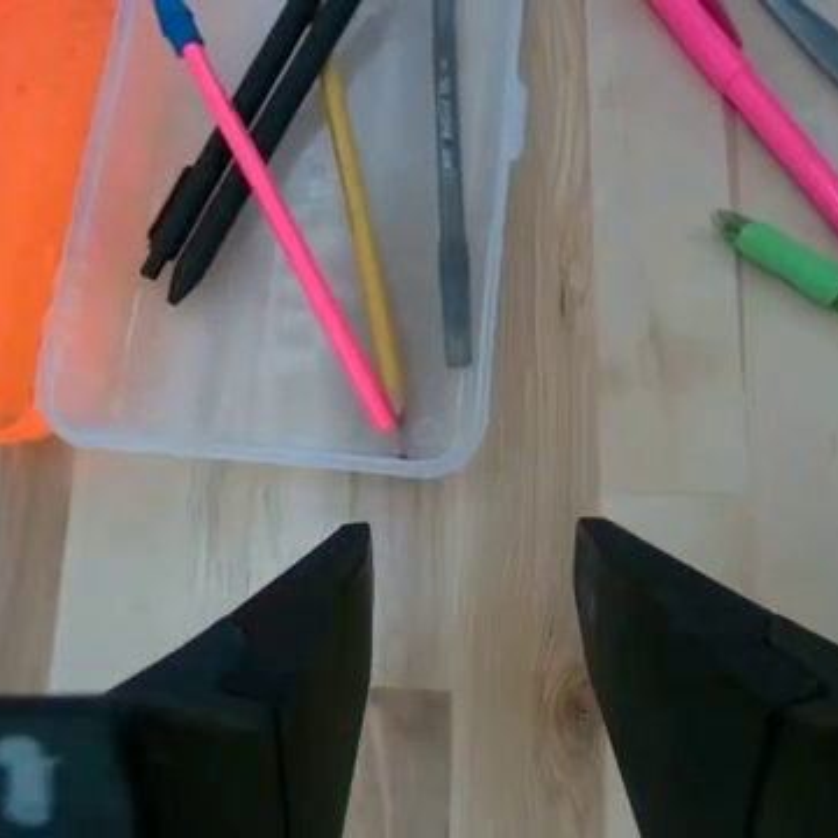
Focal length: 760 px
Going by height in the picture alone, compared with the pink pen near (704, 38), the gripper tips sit lower.
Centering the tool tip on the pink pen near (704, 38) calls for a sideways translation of 8.5 cm to the right.
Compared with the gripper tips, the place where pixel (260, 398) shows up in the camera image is higher.
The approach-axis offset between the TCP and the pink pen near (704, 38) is 17.9 cm.
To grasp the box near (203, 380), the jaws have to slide left.
